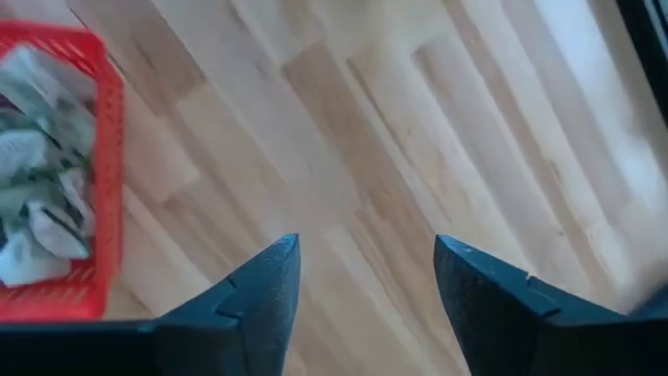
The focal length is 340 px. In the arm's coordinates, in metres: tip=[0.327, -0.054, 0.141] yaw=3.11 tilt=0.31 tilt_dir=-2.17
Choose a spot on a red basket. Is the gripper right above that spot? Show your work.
Red basket: pixel (68, 298)
Spot straight below the gripper: (318, 193)
Offset right in the image ≈ -0.151 m
Offset up in the image ≈ -0.053 m
Image right, in the arm's axes = (cos(yaw), sin(yaw)) = (cos(3.11), sin(3.11)) = (-1.000, 0.032)
Image up, in the arm's axes = (-sin(yaw), cos(yaw)) = (-0.032, -1.000)
Move = offset right × image right + offset up × image up = -0.151 × (-1.000, 0.032) + (-0.053) × (-0.032, -1.000) = (0.153, 0.048) m
New position = tip + move = (0.327, -0.054) + (0.153, 0.048) = (0.480, -0.006) m
Length of the move = √(0.153² + 0.048²) = 0.160 m
Lined up (within 0.02 m)? 0.160 ≥ 0.02, so no
